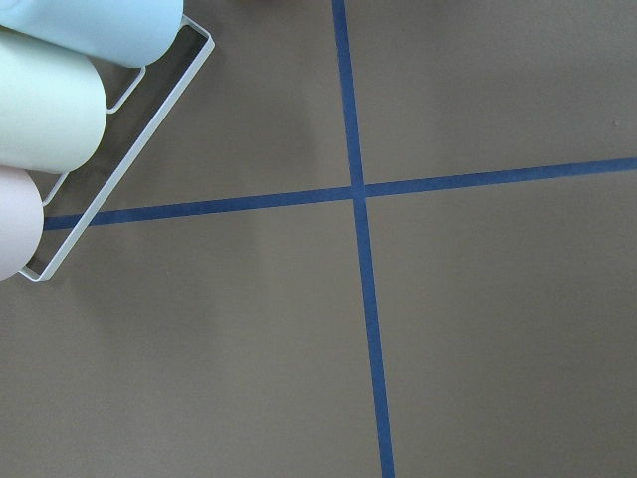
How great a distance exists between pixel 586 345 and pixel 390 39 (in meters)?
0.28

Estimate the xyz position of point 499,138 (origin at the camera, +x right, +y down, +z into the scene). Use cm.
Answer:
(13.9, -8.0, 35.8)

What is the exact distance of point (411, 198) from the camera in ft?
1.17

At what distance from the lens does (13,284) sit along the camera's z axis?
1.151ft

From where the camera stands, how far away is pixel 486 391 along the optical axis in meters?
0.36

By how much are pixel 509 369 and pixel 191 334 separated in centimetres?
24.5

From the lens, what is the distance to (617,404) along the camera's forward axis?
0.36m

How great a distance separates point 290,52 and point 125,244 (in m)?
0.19

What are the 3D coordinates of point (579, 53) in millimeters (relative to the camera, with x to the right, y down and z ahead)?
(204, -147, 360)

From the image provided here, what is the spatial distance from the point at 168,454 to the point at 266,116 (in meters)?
0.27

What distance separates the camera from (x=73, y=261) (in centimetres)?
35.2

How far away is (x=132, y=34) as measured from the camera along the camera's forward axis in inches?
9.85

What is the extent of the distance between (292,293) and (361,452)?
133 mm

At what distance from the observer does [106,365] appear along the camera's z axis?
35.1 centimetres

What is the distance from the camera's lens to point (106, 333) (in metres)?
0.35

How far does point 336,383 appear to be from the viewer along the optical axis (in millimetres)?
354

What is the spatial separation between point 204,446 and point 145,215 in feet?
0.59

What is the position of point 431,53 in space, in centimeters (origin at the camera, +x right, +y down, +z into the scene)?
(8.7, -14.6, 35.8)
